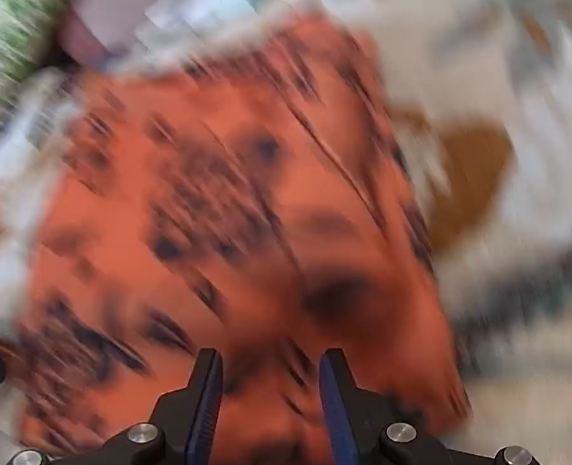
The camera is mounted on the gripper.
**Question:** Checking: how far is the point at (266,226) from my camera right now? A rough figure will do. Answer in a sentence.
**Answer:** Its depth is about 6 inches.

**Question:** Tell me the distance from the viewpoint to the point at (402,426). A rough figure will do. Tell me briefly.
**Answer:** Around 3 inches.

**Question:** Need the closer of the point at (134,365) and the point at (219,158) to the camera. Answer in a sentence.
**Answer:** I'd say the point at (134,365).

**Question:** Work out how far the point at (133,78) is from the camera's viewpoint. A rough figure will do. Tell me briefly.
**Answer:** 10 inches or so.

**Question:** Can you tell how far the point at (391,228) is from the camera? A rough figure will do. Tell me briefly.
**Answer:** Roughly 6 inches from the viewpoint.

